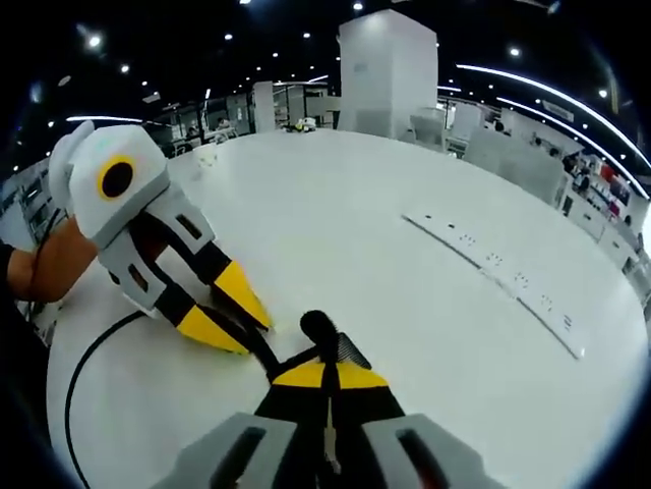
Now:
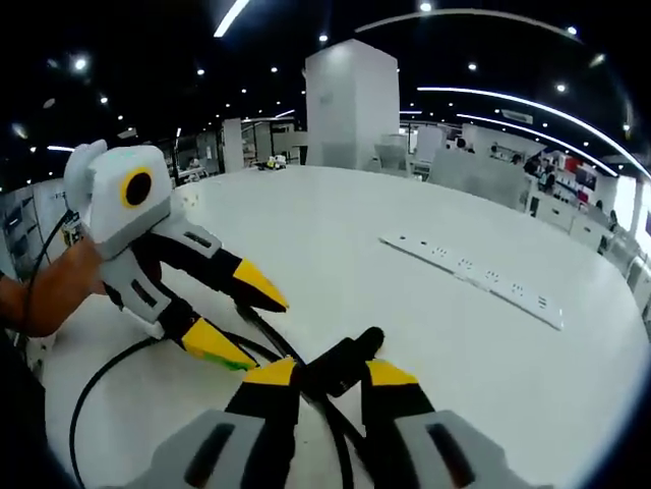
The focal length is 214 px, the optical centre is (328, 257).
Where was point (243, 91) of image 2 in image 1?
[274, 55]
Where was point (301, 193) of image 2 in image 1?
[327, 158]
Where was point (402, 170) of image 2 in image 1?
[437, 145]
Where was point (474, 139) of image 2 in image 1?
[513, 125]
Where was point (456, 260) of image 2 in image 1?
[484, 253]
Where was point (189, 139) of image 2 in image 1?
[218, 101]
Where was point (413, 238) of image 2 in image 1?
[440, 219]
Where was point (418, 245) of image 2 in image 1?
[445, 227]
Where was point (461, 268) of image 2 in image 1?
[489, 263]
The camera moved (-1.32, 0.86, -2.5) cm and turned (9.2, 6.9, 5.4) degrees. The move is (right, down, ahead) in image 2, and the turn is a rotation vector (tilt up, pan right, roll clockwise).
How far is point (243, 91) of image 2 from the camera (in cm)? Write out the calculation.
Same point in image 1: (274, 55)
Lens distortion: too large to triangulate
Depth by eye ≈ 349.8 cm
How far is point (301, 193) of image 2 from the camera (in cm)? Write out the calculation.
Same point in image 1: (327, 158)
Lens distortion: too large to triangulate
Depth by eye ≈ 59.9 cm
